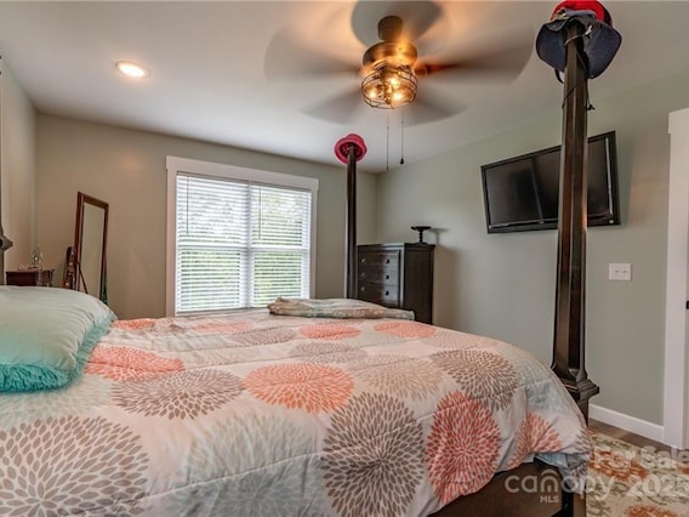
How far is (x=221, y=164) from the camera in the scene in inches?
144

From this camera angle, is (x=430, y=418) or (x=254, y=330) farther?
(x=254, y=330)

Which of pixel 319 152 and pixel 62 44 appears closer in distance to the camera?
pixel 62 44

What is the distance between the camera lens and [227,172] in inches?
146

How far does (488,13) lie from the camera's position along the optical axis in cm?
175

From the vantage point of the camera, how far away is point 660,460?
2198 millimetres

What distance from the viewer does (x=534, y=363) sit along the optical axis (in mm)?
1310

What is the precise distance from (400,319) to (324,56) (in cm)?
156

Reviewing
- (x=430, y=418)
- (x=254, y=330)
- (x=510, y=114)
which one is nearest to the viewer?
(x=430, y=418)

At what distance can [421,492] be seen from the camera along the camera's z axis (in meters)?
0.95

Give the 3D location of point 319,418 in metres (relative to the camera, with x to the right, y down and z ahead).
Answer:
(-0.06, 0.37, 0.83)

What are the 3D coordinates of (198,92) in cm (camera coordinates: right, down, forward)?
(-106, -119, 254)

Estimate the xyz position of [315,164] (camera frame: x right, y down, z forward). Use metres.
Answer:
(-0.35, -1.14, 4.33)

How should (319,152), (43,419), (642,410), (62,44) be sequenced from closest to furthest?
(43,419) → (62,44) → (642,410) → (319,152)

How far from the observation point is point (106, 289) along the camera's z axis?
3101mm

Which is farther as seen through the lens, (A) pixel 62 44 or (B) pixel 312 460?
(A) pixel 62 44

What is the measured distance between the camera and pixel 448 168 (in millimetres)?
3878

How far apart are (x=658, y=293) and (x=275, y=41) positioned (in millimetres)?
2851

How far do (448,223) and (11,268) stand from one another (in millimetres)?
3729

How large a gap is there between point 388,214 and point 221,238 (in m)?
2.12

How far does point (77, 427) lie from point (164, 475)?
0.63ft

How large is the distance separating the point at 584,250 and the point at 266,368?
1192 mm

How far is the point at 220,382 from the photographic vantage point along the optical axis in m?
0.91
